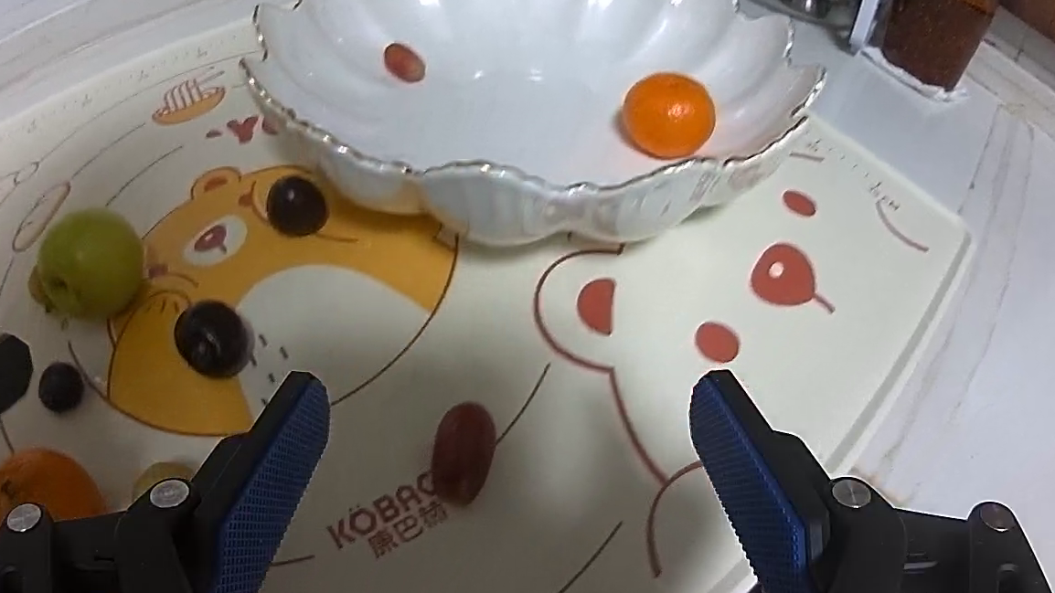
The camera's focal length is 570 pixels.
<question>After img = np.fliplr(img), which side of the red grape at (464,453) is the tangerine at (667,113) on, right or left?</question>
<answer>left</answer>
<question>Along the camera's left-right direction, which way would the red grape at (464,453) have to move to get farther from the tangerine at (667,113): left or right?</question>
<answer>left</answer>
